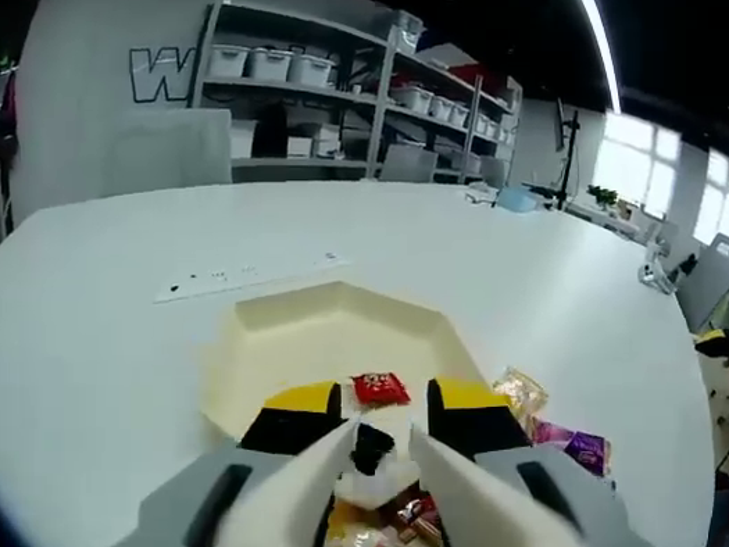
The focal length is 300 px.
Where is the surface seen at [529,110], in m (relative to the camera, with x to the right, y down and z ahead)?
(3.036, -2.981, 4.176)

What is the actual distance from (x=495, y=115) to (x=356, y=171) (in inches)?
103.97

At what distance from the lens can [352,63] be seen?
2349 mm

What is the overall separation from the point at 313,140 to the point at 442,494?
2563mm

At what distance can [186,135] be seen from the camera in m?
0.738

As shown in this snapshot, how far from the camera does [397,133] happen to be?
3.081 meters

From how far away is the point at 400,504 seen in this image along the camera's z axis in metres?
0.124

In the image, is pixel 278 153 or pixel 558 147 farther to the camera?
pixel 278 153

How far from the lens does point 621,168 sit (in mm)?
3375

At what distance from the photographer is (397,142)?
307.7cm

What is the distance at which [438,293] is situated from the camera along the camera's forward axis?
371mm

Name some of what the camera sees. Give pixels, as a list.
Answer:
- small black-and-white wrapped snack [371, 449]

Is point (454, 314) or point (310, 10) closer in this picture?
point (454, 314)

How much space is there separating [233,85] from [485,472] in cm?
210.8

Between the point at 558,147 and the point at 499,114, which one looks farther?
the point at 499,114

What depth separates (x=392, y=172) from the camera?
2.401 metres

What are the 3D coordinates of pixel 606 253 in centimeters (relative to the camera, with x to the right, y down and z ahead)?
(79.2, -5.1, 72.4)

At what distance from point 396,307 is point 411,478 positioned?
0.173 metres
